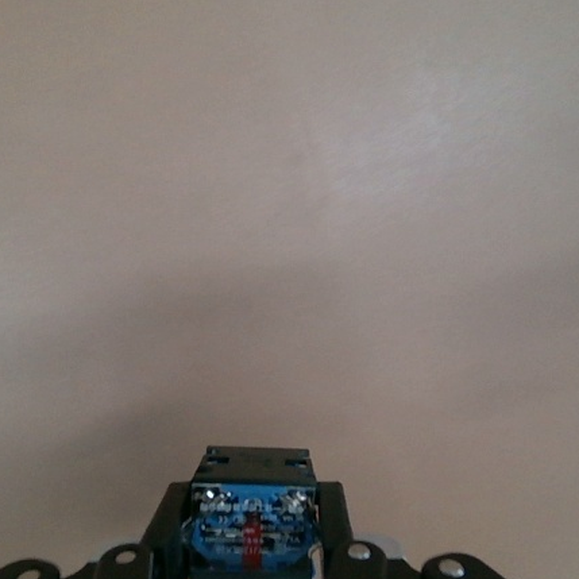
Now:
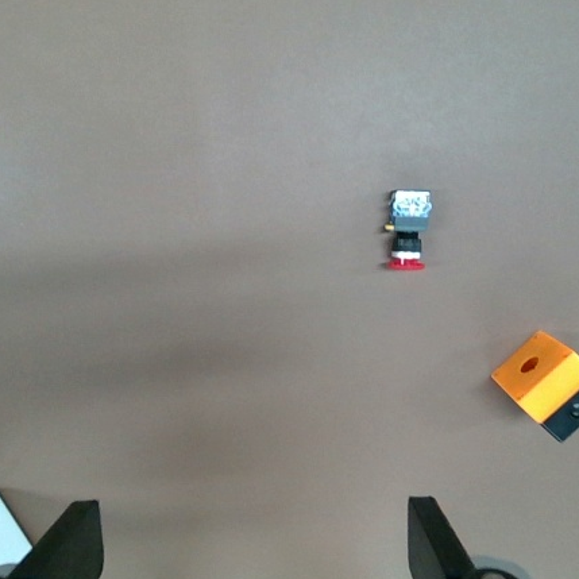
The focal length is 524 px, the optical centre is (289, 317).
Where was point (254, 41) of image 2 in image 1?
[369, 41]
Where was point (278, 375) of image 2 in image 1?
[480, 529]
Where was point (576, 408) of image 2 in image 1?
out of view
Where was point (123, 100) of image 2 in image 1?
[183, 170]
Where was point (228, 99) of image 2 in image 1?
[343, 135]
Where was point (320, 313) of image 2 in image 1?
[530, 425]
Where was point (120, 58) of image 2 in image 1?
[169, 109]
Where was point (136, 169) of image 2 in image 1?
[219, 269]
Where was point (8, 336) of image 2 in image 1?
[63, 554]
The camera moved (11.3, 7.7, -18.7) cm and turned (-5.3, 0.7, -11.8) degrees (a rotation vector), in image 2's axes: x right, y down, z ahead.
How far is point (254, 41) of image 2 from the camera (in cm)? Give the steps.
Match in image 1: (369, 41)
Lens distortion: small
Corrected for the turn = (369, 41) rotated by (5.3, -0.7, 11.8) degrees = (429, 0)
Shift in x = 429 - 254 = 175 px
Pixels from centre = 429 - 289 = 140 px
Depth = (focal length * move right - pixels from centre * move ahead) / shift = (524 * 11.3 - 140 * (-18.7)) / 175 = (5921.2 - (-2618)) / 175 = 8539.2 / 175 = 48.8 cm
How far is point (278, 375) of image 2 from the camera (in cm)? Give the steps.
Match in image 1: (480, 529)
Lens distortion: small
Corrected for the turn = (480, 529) rotated by (5.3, -0.7, 11.8) degrees = (426, 506)
Shift in x = 426 - 278 = 148 px
Pixels from centre = 426 - 289 = 137 px
Depth = (focal length * move right - pixels from centre * move ahead) / shift = (524 * 11.3 - 137 * (-18.7)) / 148 = (5921.2 - (-2561.9)) / 148 = 8483.1 / 148 = 57.3 cm
